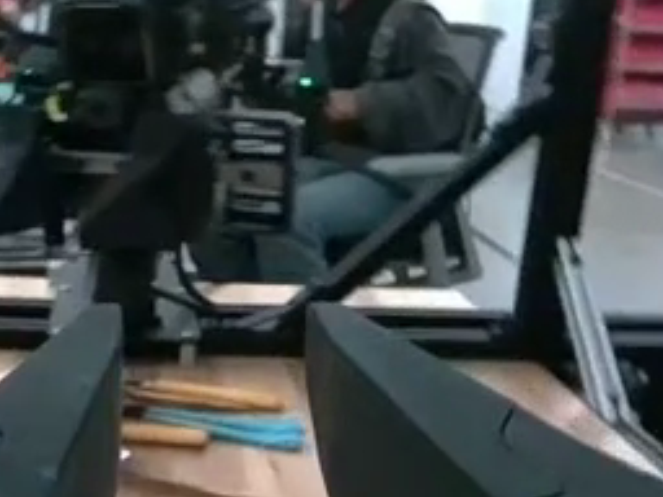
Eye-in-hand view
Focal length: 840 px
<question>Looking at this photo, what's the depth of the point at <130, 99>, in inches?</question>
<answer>roughly 15 in</answer>
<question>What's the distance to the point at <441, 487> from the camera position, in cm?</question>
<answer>roughly 7 cm</answer>
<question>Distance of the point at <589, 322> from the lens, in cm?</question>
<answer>roughly 75 cm</answer>
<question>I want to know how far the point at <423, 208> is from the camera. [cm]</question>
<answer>roughly 74 cm</answer>
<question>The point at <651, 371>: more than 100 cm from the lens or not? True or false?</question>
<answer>false</answer>
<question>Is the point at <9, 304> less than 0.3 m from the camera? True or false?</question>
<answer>false</answer>
